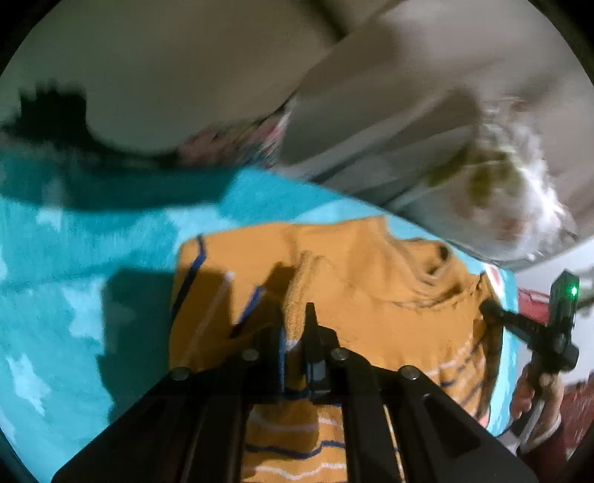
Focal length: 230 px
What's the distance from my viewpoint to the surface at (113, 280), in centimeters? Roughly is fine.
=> 12 cm
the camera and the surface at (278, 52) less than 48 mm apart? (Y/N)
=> N
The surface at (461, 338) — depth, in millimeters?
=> 208 mm
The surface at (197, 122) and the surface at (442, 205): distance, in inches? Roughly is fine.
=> 10 in
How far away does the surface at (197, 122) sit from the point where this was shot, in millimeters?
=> 99 mm
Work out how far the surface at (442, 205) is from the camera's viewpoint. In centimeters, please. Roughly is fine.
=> 23 cm
